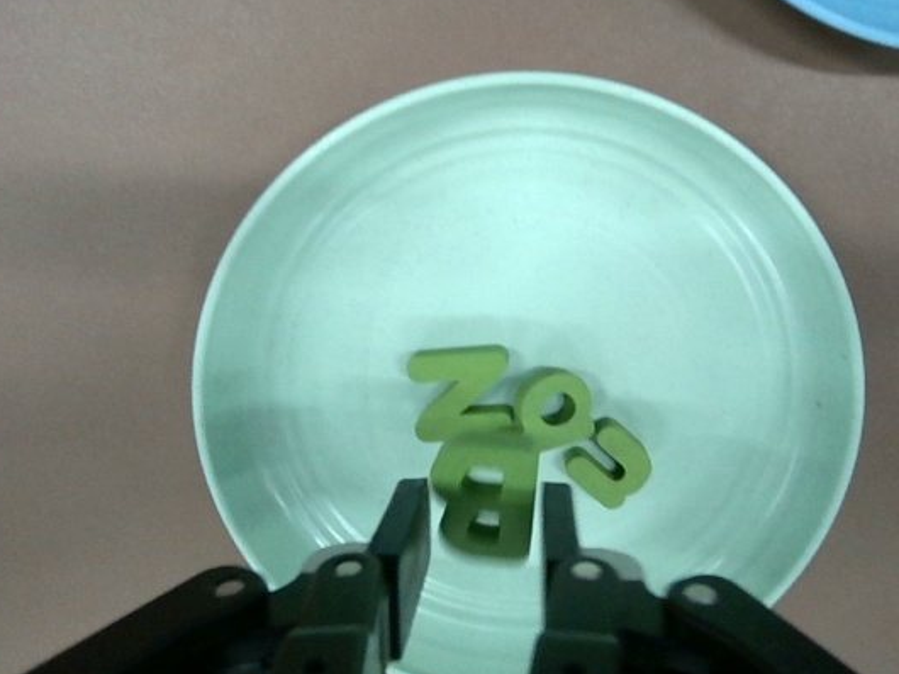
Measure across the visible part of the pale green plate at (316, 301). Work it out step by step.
True size ≈ 19.4 cm
Edges: (205, 477), (838, 267)
Size in the image = sqrt((838 - 205)^2 + (477 - 267)^2) = 667 px
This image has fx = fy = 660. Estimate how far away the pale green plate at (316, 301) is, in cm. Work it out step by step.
Distance = focal length * true size / size in the image = 660 * 19.4 / 667 = 19.2 cm
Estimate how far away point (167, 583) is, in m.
0.23
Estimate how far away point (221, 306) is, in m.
0.19
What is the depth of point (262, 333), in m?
0.20
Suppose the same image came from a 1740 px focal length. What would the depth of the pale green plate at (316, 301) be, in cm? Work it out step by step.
Distance = focal length * true size / size in the image = 1740 * 19.4 / 667 = 50.6 cm
